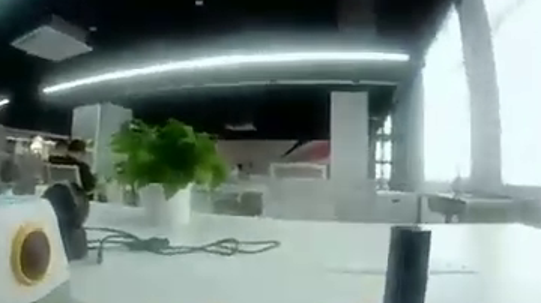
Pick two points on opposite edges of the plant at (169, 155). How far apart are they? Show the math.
True size ~ 21.7 cm
Edges: (169, 120), (169, 197)
Apparent size = 197 - 120 = 77 px
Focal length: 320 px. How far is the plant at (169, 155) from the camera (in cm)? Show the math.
Depth = focal length * true size / apparent size = 320 * 21.7 / 77 = 90.2 cm
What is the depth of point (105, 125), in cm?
416.6
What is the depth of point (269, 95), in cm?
517.3
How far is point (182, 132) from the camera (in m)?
0.847
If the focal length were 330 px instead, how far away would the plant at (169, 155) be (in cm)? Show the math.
Depth = focal length * true size / apparent size = 330 * 21.7 / 77 = 93.0 cm
